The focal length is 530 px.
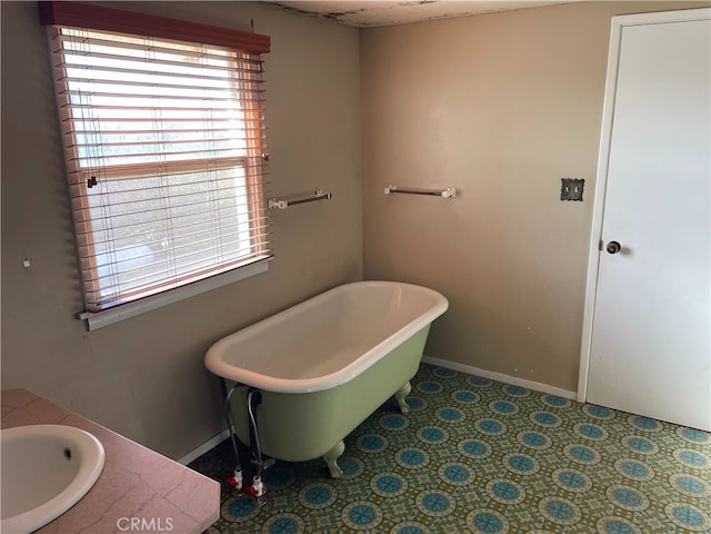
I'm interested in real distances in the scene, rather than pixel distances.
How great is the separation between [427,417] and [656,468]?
3.67 feet

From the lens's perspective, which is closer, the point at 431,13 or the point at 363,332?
the point at 431,13

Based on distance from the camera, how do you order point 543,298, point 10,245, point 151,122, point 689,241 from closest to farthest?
point 10,245 < point 151,122 < point 689,241 < point 543,298

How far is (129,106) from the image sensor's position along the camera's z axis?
204cm

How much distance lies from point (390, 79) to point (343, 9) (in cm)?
65

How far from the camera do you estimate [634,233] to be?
8.89 ft

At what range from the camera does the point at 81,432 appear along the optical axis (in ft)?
4.79

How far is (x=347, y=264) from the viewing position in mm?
3586

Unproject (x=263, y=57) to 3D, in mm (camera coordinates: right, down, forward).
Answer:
(-464, -1059, 2678)

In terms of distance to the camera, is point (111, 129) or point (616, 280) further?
point (616, 280)

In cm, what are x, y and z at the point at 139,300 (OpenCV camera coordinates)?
(-89, 14, 218)

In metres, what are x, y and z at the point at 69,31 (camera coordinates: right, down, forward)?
(-0.99, -0.81, 1.83)

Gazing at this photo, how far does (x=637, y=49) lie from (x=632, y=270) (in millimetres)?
1088

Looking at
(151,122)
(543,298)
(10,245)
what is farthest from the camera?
(543,298)

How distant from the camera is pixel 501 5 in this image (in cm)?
269

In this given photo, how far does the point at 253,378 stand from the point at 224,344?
377 mm

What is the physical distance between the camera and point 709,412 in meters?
2.74

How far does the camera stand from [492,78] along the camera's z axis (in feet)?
9.68

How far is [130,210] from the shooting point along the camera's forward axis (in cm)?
212

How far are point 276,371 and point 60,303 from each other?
1.18 metres

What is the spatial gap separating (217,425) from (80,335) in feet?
3.00

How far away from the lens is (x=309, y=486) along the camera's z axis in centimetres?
239

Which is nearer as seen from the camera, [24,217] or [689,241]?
[24,217]
